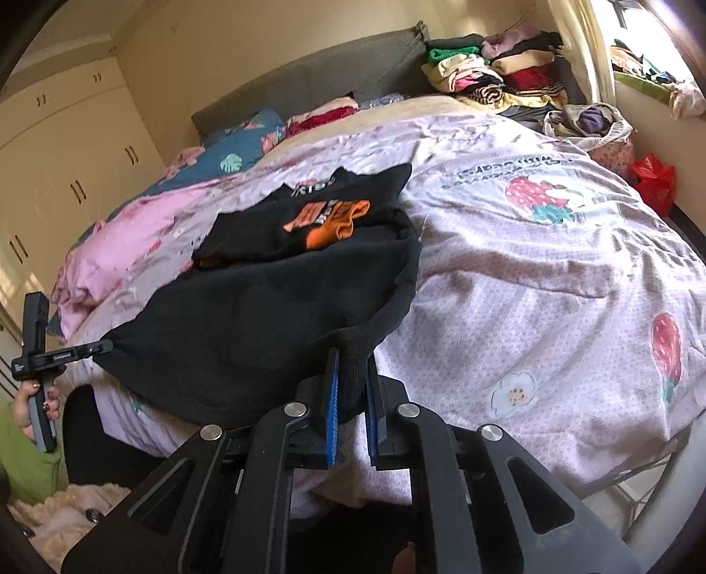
- The point at x=198, y=418 and the point at x=436, y=423: which of them is farther from the lens?
- The point at x=198, y=418
- Of the black T-shirt at x=265, y=318 and the point at x=232, y=76, which is a longer way from the camera?
- The point at x=232, y=76
- how far is the point at x=436, y=423 from the black T-shirt at x=265, y=318 in real life
Measure in cm. Round it.
- 21 centimeters
- Say which is more distant from the camera: the point at x=268, y=141 or the point at x=483, y=212.
- The point at x=268, y=141
- Who's farther from the camera here, the point at x=268, y=123 or the point at x=320, y=266?
- The point at x=268, y=123
